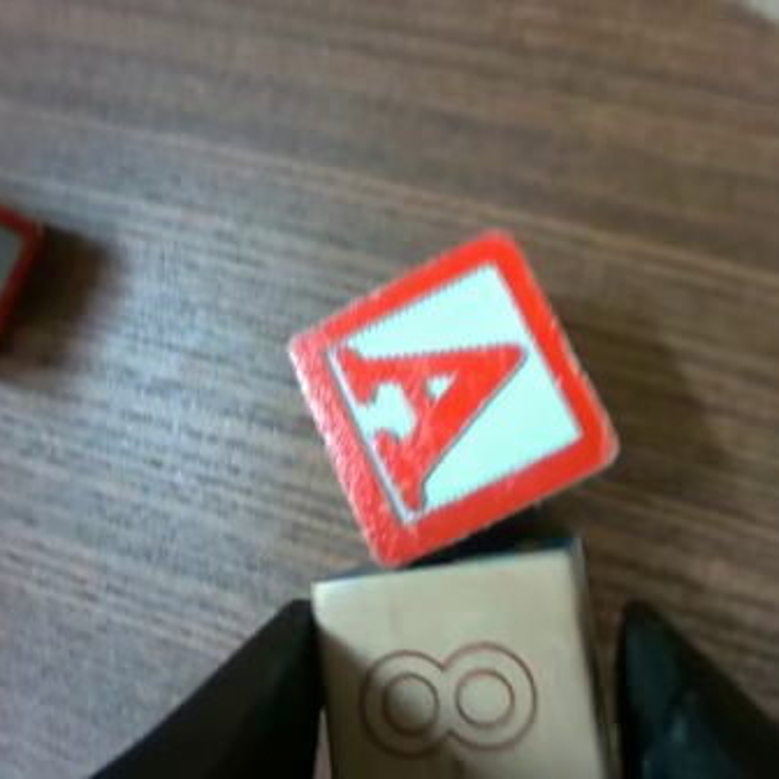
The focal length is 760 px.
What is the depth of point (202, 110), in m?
0.130
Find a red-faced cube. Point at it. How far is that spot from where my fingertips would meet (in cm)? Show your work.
Where the fingertips would meet: pixel (468, 636), depth ≈ 9.5 cm
Red-faced cube: pixel (460, 416), depth ≈ 8.3 cm
Ahead = object depth - fingertip depth = 8.3 - 9.5 = -1.2 cm
Right of the fingertips ≈ -0.1 cm
Down from the fingertips ≈ -2.9 cm
Total distance = √(ahead² + right² + down²) = √((-1.2)² + (-0.1)² + (-2.9)²) = 3.1 cm
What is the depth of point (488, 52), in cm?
12.3
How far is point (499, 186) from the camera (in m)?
0.119
